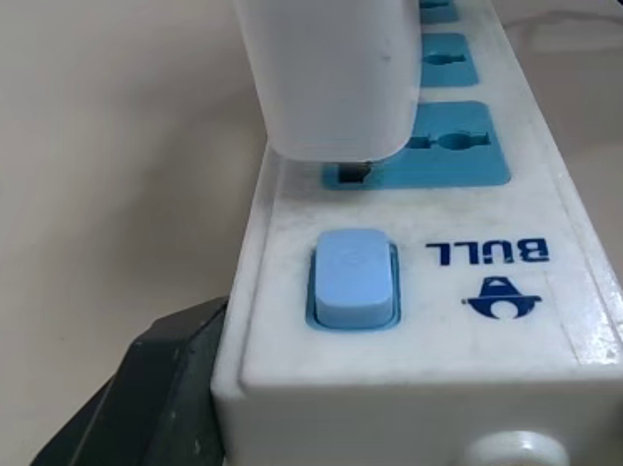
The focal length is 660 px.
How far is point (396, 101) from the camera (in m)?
0.101
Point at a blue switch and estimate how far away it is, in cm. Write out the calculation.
Position in the image: (351, 278)
Edges: (309, 280), (398, 280)
Apparent span = 398 - 309 = 89 px
Actual span ≈ 1.2 cm
Depth = focal length · actual span / apparent span = 660 · 1.2 / 89 = 8.9 cm
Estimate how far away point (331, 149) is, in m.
0.105
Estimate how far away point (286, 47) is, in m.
0.088
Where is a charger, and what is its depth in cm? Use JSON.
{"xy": [318, 20], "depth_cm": 8.4}
